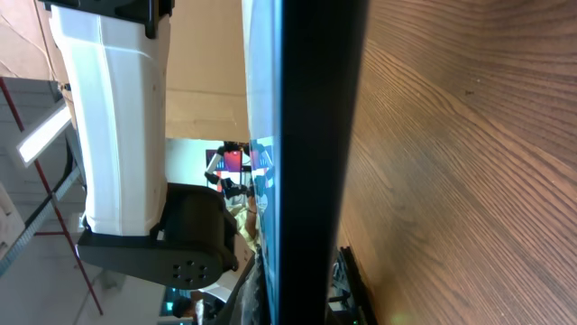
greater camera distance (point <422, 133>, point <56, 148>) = point <56, 148>
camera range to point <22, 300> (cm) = 296
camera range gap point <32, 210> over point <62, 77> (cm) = 239
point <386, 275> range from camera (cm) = 45
